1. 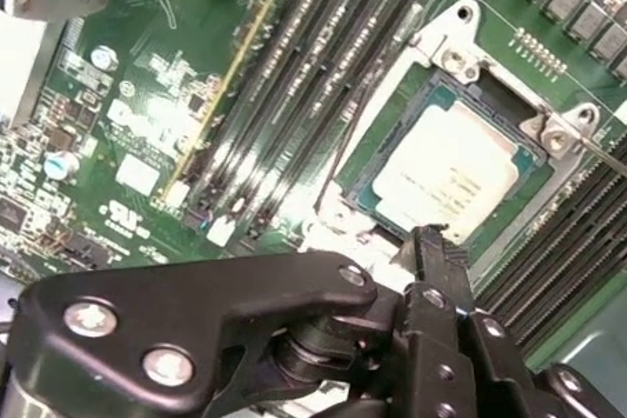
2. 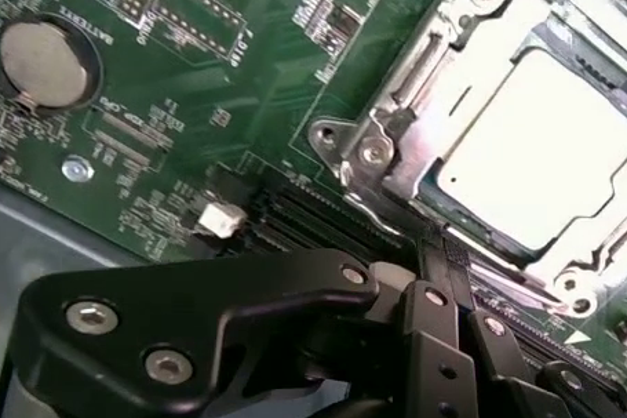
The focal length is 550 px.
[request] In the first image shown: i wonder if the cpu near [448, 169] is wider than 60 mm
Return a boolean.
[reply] false
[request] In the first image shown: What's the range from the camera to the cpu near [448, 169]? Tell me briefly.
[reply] 195 mm, roughly.
